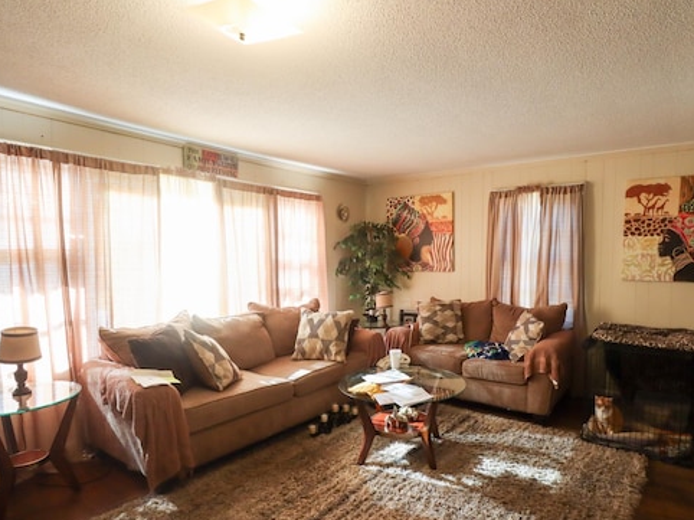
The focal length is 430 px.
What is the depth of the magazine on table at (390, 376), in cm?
314.8
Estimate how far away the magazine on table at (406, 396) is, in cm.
279.5
